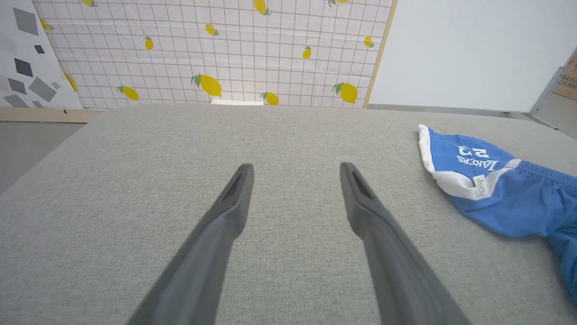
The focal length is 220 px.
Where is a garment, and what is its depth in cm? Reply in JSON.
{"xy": [510, 198], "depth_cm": 24.3}
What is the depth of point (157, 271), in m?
0.185
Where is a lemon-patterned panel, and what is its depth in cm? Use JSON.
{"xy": [203, 49], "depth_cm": 81.9}
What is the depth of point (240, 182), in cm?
9.3
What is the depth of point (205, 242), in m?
0.066
